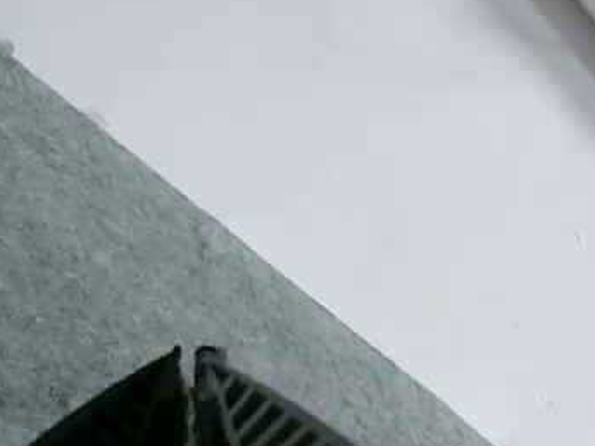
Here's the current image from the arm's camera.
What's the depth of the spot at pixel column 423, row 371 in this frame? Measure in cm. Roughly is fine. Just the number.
56

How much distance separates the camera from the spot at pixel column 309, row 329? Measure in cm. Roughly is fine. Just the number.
48

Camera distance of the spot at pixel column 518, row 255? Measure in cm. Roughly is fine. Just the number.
51

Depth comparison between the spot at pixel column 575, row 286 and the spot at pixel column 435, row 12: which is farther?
spot at pixel column 575, row 286

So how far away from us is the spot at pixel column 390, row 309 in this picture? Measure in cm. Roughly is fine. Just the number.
53

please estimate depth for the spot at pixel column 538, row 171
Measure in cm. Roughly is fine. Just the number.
48

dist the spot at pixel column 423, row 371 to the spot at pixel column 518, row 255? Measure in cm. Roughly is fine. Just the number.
11

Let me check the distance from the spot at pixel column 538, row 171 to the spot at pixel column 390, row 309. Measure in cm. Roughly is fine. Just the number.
13

